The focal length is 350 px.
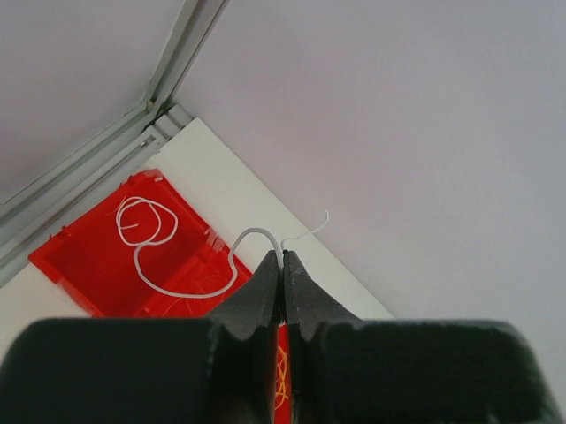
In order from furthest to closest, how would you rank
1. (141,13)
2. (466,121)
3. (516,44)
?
(466,121) → (141,13) → (516,44)

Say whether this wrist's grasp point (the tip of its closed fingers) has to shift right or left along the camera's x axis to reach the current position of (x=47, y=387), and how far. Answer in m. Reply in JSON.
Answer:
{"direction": "left", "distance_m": 0.019}

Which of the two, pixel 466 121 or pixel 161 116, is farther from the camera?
pixel 161 116

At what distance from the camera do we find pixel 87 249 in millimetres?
364

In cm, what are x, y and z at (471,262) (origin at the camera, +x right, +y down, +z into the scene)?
(25.6, 6.2, 47.3)

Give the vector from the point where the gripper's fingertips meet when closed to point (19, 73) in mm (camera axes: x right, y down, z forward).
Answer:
(-185, -118, 92)

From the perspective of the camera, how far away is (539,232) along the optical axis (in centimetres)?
38.7

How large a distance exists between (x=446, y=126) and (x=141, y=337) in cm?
38.3

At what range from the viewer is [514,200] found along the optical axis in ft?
1.227

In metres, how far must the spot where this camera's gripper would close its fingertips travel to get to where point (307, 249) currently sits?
0.456

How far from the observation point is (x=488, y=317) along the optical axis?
0.539 metres

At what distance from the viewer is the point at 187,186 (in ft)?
1.662

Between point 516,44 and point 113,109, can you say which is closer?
point 516,44

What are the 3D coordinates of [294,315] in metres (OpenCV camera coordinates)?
(0.002, 0.023, 0.080)

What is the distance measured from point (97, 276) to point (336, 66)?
342mm

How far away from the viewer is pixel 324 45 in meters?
0.358

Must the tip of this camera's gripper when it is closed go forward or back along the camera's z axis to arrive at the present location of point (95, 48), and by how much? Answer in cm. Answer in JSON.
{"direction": "forward", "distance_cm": 14.4}

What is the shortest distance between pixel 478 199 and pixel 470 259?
0.111 meters

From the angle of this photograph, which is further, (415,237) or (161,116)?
(161,116)

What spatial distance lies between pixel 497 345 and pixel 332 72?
0.385m

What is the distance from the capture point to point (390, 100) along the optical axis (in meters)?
0.365

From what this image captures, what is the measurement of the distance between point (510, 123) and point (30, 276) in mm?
519

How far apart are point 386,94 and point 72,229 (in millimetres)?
351

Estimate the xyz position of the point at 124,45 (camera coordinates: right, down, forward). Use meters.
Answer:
(-0.155, -0.166, 0.330)

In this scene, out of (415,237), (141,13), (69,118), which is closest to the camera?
(141,13)

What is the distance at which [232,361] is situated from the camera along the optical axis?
43mm

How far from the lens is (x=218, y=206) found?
52.7 centimetres
